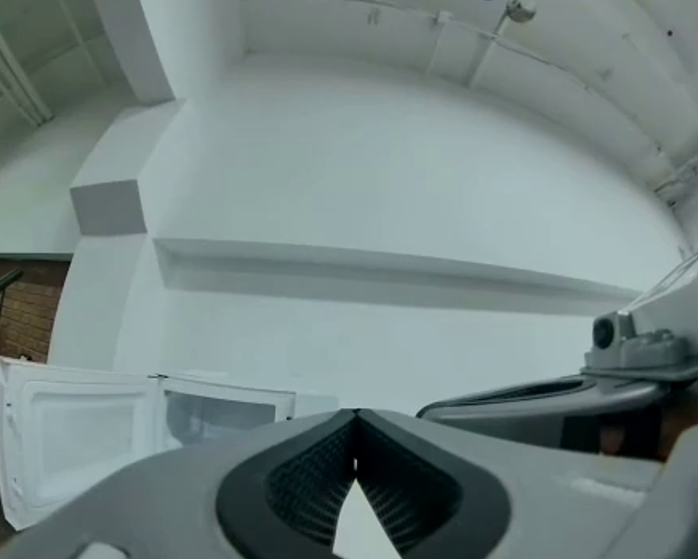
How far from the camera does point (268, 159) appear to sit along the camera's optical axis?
3.237 feet

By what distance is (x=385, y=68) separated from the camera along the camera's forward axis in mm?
1443

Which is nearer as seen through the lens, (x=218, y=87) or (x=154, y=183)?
(x=154, y=183)

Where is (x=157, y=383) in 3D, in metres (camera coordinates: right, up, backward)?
(-0.451, -0.238, -0.457)

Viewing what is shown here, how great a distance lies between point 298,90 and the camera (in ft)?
3.994

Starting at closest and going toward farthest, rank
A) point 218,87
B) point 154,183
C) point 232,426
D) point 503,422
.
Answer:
point 503,422, point 232,426, point 154,183, point 218,87

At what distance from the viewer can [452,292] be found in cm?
101.9

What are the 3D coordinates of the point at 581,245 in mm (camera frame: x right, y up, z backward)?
(1346, 214, -1060)

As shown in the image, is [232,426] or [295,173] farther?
[295,173]

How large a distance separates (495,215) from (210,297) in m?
1.307

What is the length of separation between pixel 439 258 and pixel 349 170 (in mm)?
533

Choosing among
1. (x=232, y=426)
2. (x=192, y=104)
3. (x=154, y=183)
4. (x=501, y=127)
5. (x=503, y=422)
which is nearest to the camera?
(x=503, y=422)

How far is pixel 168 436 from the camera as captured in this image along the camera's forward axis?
483mm

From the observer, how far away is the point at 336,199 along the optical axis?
3.071 ft

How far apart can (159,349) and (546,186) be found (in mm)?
2187

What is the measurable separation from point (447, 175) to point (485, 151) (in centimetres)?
42.5

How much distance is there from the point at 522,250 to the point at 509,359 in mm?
507

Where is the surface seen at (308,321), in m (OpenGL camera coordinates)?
(-0.157, -0.159, -0.910)

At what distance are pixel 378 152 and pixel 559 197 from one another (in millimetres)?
1180

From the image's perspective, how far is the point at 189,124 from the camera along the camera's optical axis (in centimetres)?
92.0

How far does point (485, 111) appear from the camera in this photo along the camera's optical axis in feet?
4.608

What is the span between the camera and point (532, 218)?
3.470 ft
